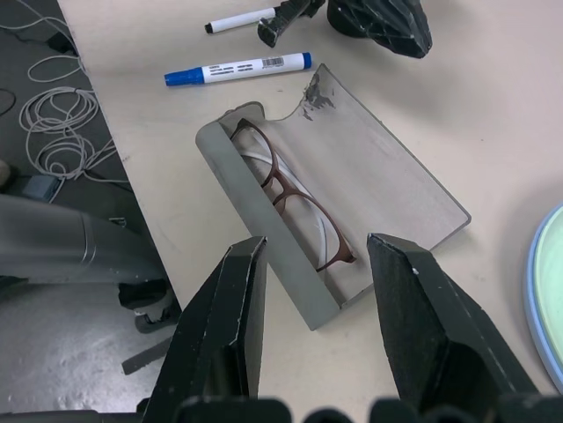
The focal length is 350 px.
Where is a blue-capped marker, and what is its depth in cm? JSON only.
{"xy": [237, 68], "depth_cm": 27.9}
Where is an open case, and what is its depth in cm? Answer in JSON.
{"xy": [352, 194], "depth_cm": 23.7}
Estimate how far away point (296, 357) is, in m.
0.198
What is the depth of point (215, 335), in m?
0.062
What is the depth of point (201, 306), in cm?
6.9
